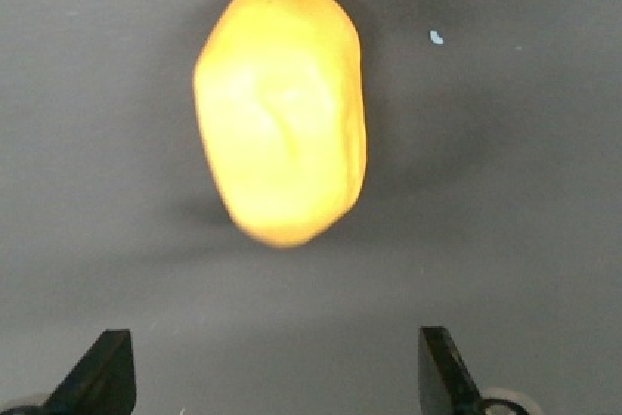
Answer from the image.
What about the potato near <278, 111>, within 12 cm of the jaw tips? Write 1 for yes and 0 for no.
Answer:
1
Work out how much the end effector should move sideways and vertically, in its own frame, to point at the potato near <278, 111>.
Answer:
left: 0.1 cm, up: 7.5 cm
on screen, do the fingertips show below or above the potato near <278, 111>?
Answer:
below
